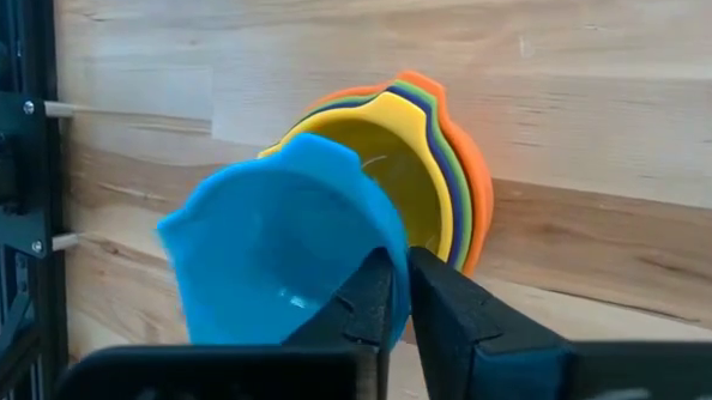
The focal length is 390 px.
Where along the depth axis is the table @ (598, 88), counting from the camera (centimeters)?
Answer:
14.4 centimetres.
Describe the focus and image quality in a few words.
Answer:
Slightly soft and blurry, but clear enough.
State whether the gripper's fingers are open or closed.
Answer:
The gripper's fingers are nearly closed, pinching the rim of the blue cup.
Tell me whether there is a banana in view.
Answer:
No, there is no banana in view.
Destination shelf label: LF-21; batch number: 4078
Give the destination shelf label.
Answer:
The destination shelf label is LF-21.
